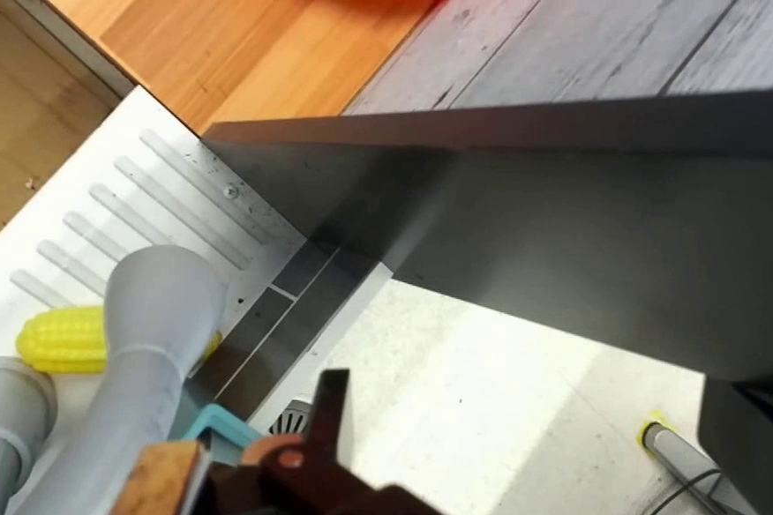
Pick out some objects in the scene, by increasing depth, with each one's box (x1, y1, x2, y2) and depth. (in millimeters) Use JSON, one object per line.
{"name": "teal plastic container", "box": [171, 404, 262, 465], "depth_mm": 207}
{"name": "yellow toy corn", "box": [16, 306, 221, 374], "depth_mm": 296}

